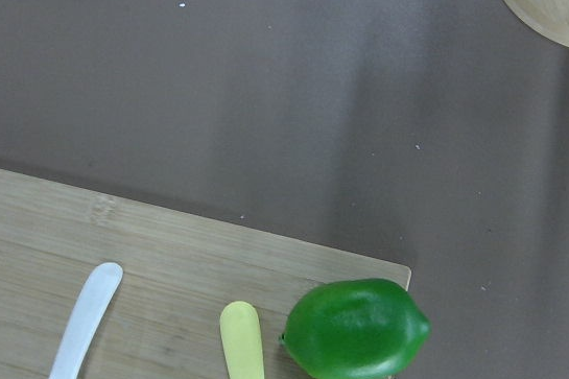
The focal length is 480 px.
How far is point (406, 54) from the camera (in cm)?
31.2
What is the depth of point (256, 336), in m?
0.27
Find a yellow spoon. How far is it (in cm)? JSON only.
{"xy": [240, 323], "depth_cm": 26.8}
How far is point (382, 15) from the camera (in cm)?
31.7
